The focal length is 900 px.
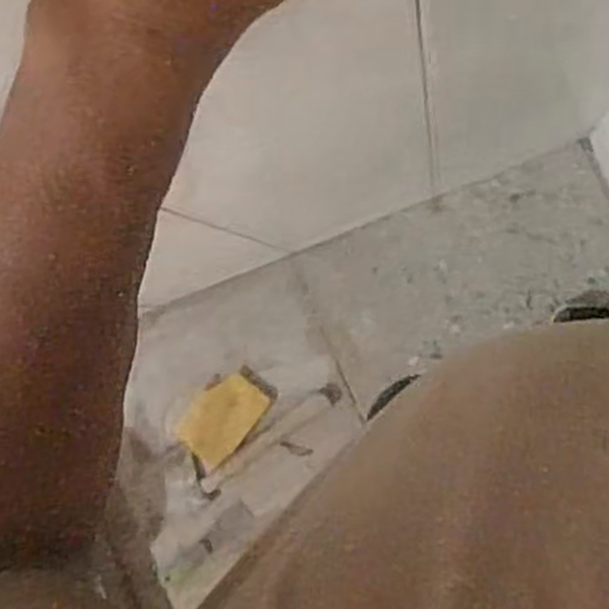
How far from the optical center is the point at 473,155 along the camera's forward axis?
1.332m

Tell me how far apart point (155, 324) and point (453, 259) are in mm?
476

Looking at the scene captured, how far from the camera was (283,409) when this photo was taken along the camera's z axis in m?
1.436

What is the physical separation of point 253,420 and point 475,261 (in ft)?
1.401

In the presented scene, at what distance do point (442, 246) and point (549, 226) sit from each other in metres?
0.159

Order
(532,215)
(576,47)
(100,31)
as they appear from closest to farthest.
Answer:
(100,31) < (576,47) < (532,215)

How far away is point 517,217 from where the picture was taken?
4.450 ft

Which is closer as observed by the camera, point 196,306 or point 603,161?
point 603,161

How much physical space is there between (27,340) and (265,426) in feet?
3.751

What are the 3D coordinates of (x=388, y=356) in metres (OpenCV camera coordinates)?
(0.131, 0.081, 1.410)

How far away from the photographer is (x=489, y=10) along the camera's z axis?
122.4 cm

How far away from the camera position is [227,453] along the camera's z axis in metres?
1.439

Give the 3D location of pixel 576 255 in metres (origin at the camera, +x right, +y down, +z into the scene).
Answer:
(0.402, -0.073, 1.346)

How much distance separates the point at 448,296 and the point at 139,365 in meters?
0.501

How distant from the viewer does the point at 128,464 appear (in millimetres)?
1444

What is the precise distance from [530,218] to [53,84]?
3.771 ft

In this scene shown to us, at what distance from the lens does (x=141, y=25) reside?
0.891 ft

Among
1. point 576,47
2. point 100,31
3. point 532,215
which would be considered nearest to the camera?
point 100,31

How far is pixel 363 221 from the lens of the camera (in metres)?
1.370

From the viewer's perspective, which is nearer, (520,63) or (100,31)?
(100,31)

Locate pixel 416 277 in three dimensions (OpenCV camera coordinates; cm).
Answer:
(17.2, -4.2, 139.2)

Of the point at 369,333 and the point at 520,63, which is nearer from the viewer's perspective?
the point at 520,63

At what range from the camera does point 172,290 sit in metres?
1.406
